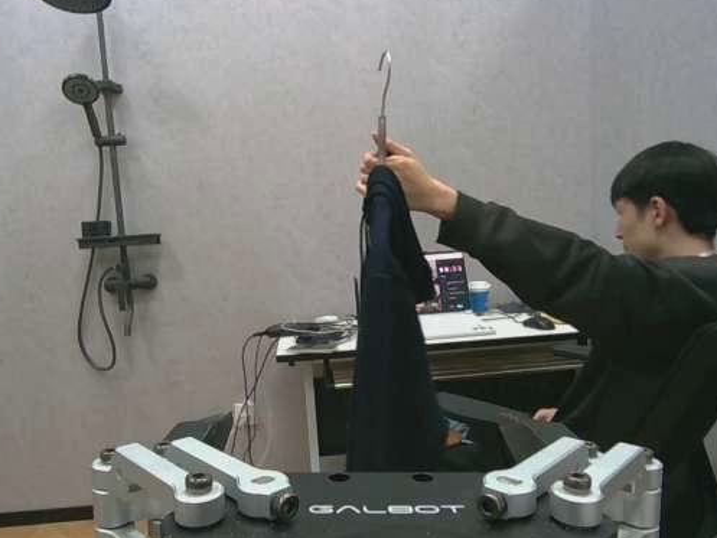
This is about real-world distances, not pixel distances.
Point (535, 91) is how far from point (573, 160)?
0.30 metres.
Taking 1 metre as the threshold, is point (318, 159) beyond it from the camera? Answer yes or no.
Yes.
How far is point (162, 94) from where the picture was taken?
2.07 metres.
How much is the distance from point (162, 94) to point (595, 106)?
1.63 metres.
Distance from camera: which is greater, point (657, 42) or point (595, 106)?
Point (595, 106).
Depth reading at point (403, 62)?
2.13 metres.
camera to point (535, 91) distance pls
2.20 metres.
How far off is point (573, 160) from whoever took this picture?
2.24 metres.
